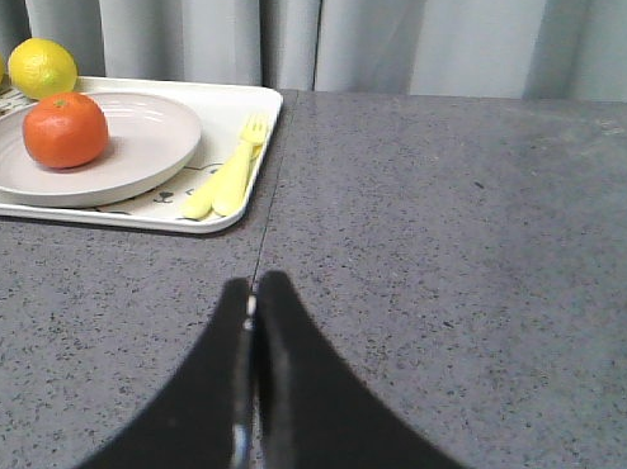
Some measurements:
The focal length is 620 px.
[request] Compute the depth of the plate in camera coordinates. Report lengths in cm. Return JSON.
[reply] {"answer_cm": 61.7}
[request] Please report the distance between the lens and the yellow lemon at (43, 70). Report lengths in cm. Return JSON.
[reply] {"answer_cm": 64.0}
[request] For this image, determine the depth of the orange at (66, 133). Report lengths in cm. Return JSON.
[reply] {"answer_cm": 51.4}
